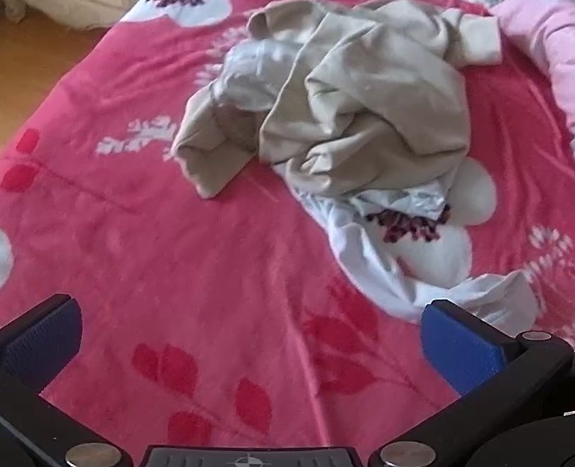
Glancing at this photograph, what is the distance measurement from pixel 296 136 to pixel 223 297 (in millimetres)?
210

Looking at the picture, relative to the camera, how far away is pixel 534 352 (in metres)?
0.095

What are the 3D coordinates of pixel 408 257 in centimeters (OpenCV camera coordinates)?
(14.6, 3.1, 63.1)

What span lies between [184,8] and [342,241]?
451 mm

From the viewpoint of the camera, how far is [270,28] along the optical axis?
72.8 centimetres

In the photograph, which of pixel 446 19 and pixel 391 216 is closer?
pixel 391 216

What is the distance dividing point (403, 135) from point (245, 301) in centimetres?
27.6

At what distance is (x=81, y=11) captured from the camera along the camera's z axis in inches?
47.34

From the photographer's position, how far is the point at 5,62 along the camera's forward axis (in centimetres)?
126.3

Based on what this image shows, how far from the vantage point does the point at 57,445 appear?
0.217 ft

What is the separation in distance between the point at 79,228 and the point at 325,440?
0.366 meters

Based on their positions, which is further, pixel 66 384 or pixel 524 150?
pixel 524 150

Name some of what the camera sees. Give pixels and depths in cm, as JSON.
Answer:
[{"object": "clothes", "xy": [342, 95], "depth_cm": 62.0}, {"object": "bed", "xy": [122, 223], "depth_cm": 60.6}]

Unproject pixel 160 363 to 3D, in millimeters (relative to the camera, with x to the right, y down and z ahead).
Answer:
(-133, 139, 543)

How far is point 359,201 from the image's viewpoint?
0.636m

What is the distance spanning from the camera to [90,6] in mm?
1172

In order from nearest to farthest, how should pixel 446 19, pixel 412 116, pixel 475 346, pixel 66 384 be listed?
1. pixel 475 346
2. pixel 66 384
3. pixel 412 116
4. pixel 446 19

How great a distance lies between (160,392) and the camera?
1.737 feet
